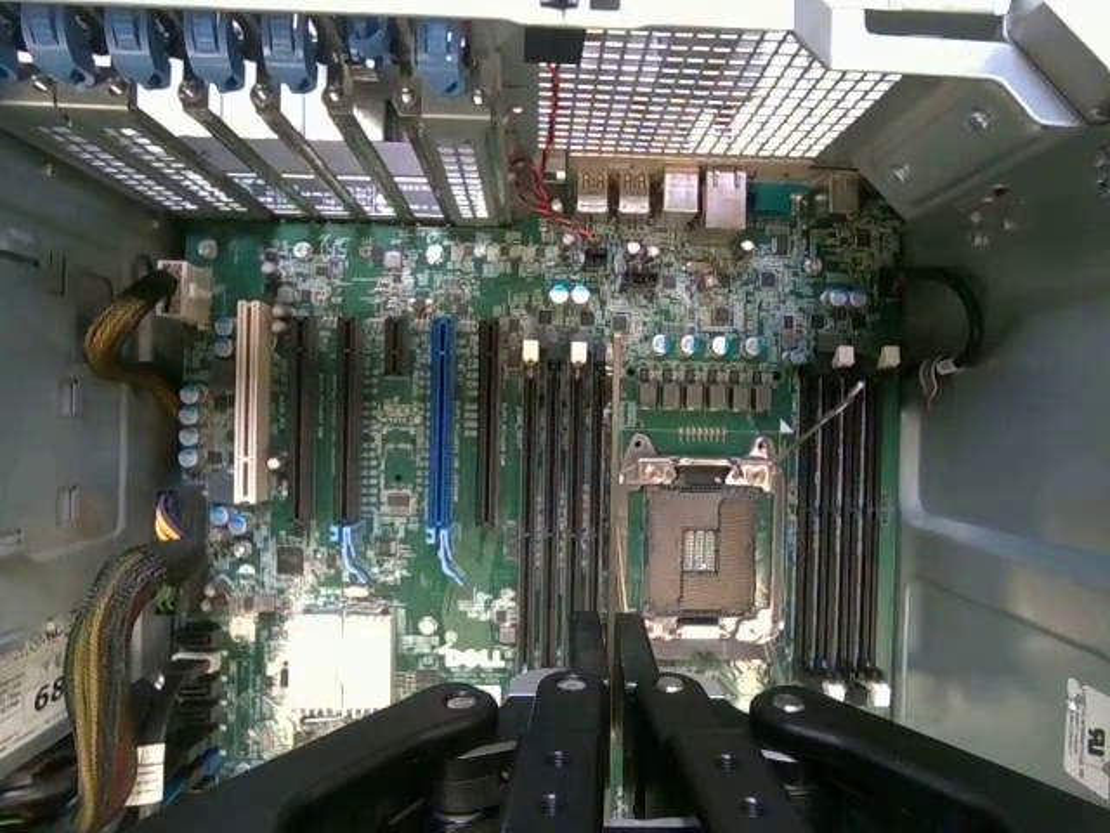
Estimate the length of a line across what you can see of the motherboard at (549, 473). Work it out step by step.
True span ≈ 30.6 cm
Endpoints: (207, 498), (896, 449)
Span in pixels = √((896 − 207)² + (498 − 449)²) = 691 px
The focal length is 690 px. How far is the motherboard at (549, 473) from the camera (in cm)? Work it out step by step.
Distance from the camera = focal length × true span / span in pixels = 690 × 30.6 / 691 = 30.6 cm
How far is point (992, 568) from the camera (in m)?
0.25
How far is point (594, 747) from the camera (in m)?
0.09
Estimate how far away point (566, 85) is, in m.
0.21
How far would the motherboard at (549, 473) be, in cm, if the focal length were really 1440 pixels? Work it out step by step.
Distance from the camera = focal length × true span / span in pixels = 1440 × 30.6 / 691 = 63.8 cm
